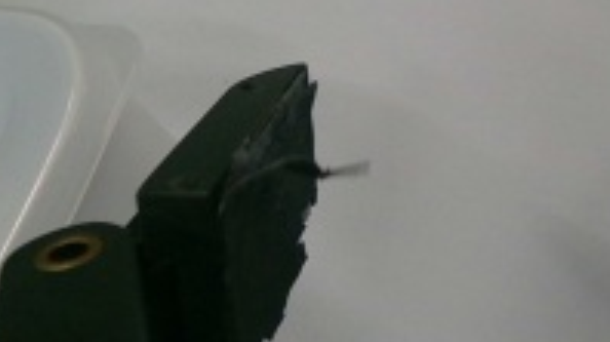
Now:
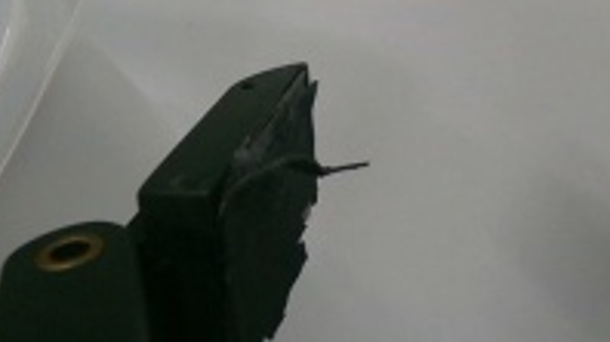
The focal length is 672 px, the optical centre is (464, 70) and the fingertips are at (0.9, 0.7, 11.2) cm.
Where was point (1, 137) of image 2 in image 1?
[68, 201]
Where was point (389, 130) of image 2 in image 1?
[400, 157]
